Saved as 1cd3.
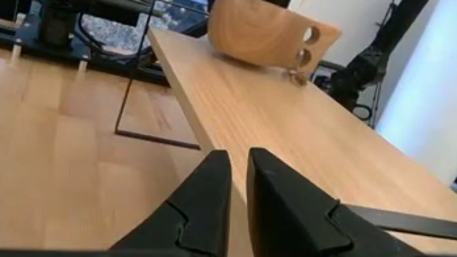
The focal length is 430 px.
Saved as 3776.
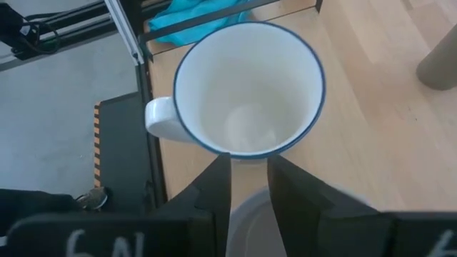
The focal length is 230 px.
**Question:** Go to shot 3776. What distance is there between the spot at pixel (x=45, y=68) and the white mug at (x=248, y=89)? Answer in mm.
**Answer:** Around 1883 mm.

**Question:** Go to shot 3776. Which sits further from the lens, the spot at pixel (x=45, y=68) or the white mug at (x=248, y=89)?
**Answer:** The spot at pixel (x=45, y=68).

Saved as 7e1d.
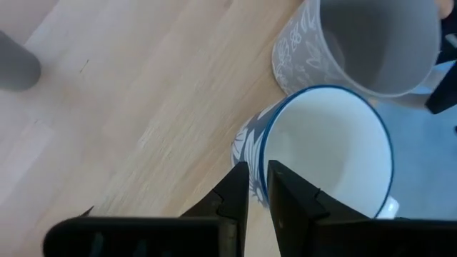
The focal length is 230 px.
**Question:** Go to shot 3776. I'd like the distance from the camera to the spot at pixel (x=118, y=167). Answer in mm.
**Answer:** Around 1264 mm.

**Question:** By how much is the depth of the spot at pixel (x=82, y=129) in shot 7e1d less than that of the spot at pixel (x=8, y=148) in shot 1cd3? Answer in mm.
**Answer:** 101 mm.

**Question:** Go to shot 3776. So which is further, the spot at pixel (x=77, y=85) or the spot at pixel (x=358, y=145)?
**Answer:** The spot at pixel (x=77, y=85).

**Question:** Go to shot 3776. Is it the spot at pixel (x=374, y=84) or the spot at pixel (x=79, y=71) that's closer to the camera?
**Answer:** The spot at pixel (x=374, y=84).

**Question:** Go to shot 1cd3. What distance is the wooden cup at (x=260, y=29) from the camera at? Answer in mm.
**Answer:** Around 452 mm.

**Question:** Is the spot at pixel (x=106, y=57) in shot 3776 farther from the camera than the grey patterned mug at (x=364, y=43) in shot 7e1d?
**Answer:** Yes.

